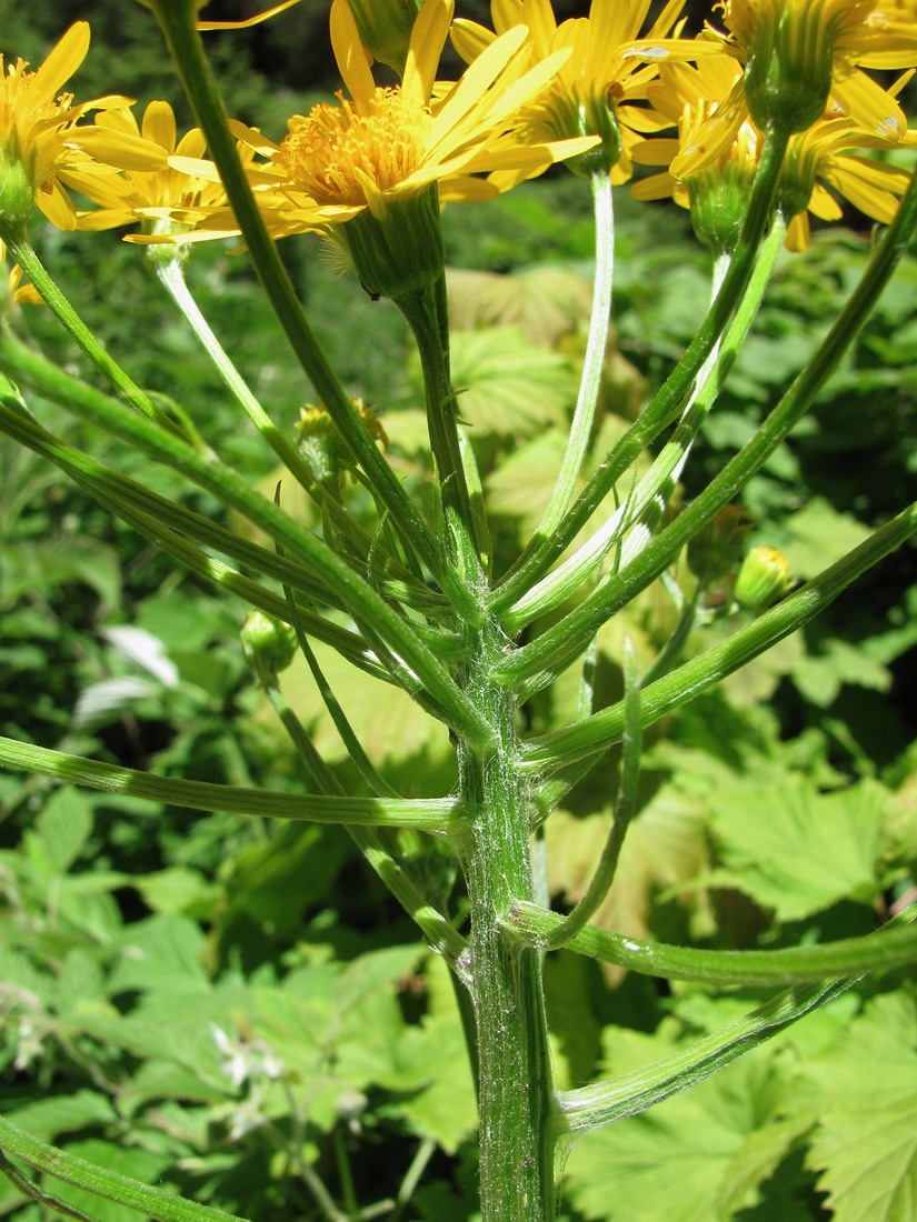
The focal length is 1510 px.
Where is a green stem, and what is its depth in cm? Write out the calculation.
Position in the image: (668, 389)
Edge pixels: (502, 612), (785, 136)
Apparent size = sqrt((785 - 502)^2 + (612 - 136)^2) = 554 px
Real size: about 4.7 cm
Distance = focal length * real size / apparent size = 1510 * 4.7 / 554 = 12.8 cm
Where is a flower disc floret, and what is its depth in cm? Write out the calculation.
Position in the image: (356, 147)
Edge pixels: (288, 171), (431, 120)
Apparent size = sqrt((431 - 288)^2 + (171 - 120)^2) = 152 px
Real size: about 1.4 cm
Distance = focal length * real size / apparent size = 1510 * 1.4 / 152 = 13.9 cm
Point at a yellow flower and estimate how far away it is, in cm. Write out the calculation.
Position in the image: (145, 186)
Edge pixels: (80, 212), (203, 154)
Apparent size = sqrt((203 - 80)^2 + (212 - 154)^2) = 136 px
Real size: about 1.3 cm
Distance = focal length * real size / apparent size = 1510 * 1.3 / 136 = 14.4 cm
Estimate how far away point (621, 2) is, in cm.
14.0
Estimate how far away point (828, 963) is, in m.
0.11
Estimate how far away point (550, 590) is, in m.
0.14
